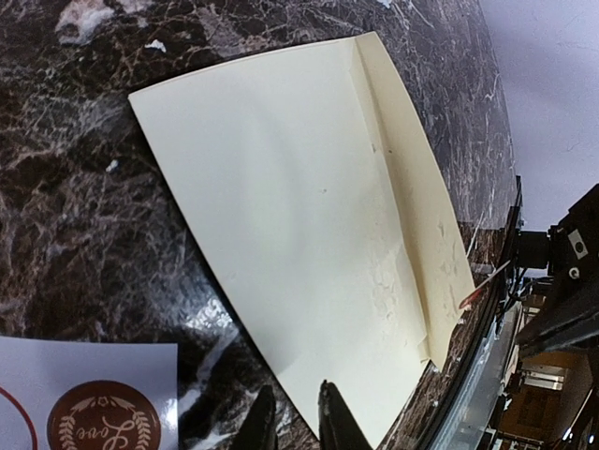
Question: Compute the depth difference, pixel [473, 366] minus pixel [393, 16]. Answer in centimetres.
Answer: roughly 16.5 centimeters

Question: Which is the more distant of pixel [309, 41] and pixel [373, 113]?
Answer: pixel [373, 113]

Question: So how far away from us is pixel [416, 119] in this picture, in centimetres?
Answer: roughly 12.8 centimeters

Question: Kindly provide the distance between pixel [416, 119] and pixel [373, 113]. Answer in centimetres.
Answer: roughly 2.0 centimeters

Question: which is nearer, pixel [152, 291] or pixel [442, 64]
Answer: pixel [152, 291]

